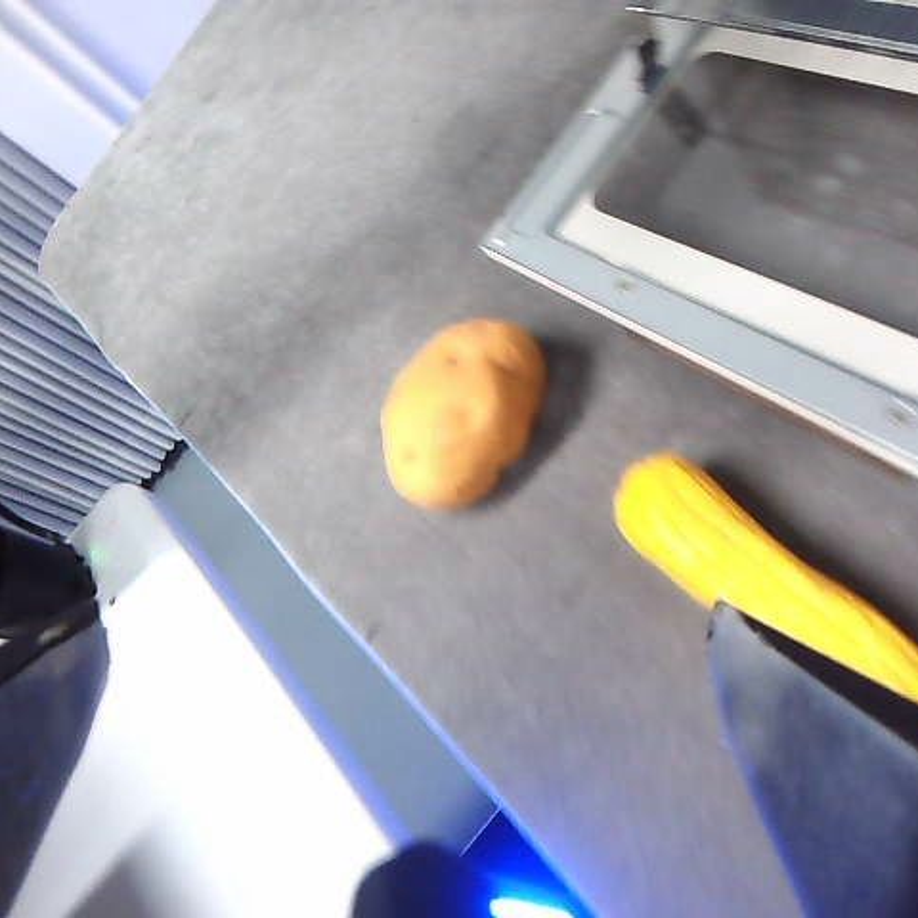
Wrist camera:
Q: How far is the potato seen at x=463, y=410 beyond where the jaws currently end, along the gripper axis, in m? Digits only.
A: 0.236
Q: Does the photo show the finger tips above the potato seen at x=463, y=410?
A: no
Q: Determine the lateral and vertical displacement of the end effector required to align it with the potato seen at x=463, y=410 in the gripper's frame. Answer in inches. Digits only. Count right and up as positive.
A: +0.9, -1.7
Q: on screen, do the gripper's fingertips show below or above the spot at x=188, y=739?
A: above
